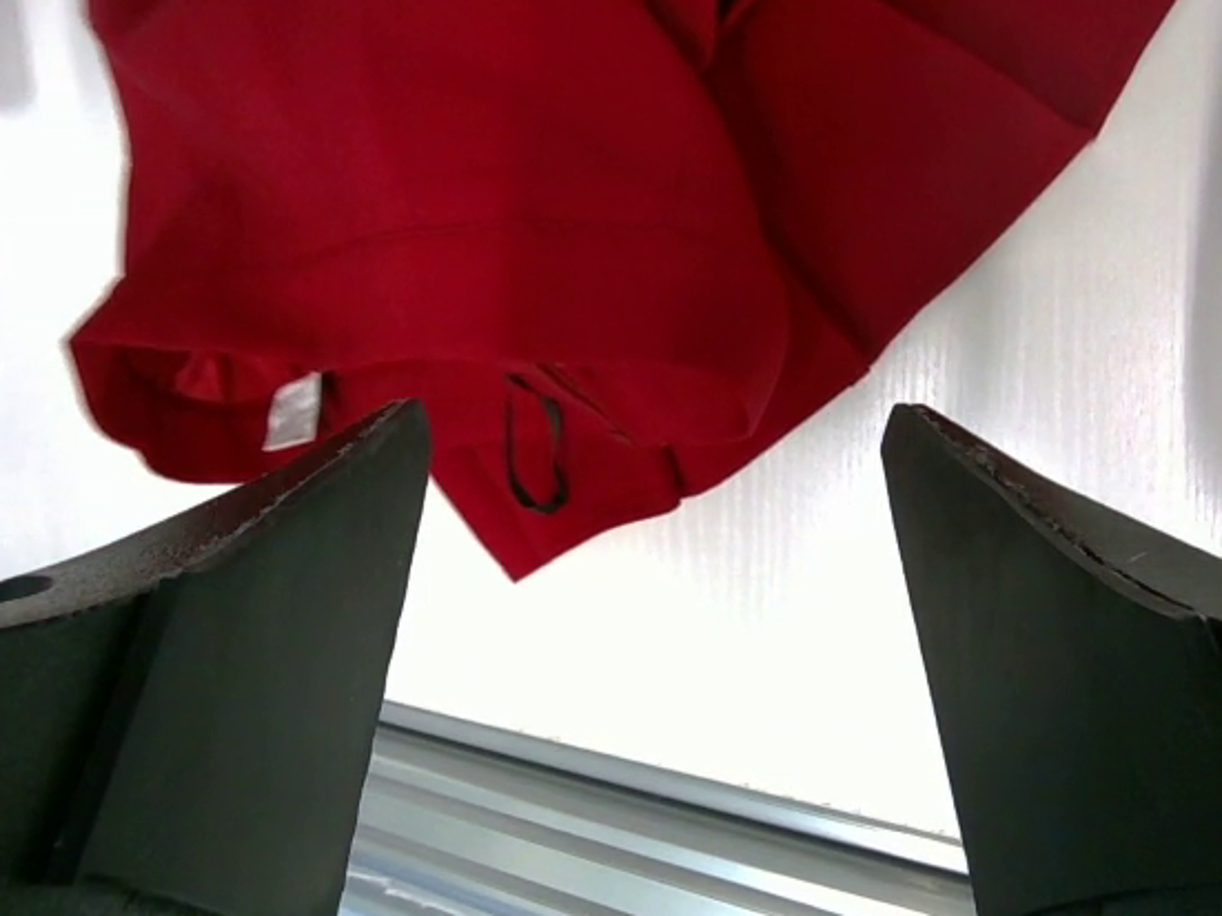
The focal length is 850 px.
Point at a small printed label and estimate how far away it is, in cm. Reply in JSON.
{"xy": [296, 409], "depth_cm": 38.6}
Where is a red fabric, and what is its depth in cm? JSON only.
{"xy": [646, 149], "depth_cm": 25.1}
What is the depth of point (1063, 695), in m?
0.085
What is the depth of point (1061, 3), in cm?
24.0
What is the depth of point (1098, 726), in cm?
7.9
